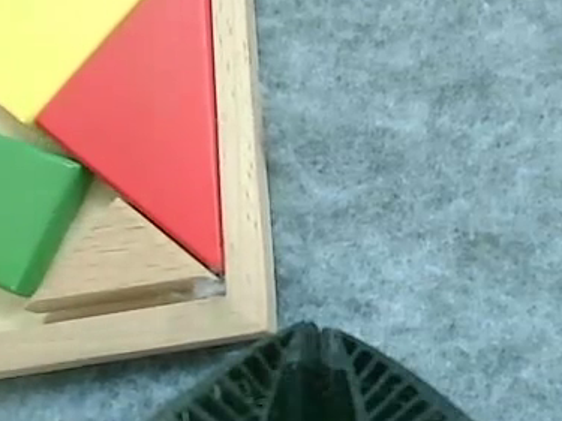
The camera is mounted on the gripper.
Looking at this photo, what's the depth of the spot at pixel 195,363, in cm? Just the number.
15.6
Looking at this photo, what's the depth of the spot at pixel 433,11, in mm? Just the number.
167
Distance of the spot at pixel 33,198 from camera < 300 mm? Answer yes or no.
yes
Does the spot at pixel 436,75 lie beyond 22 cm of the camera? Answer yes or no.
no
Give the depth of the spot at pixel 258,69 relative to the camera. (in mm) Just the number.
176
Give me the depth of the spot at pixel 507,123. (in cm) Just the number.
15.2
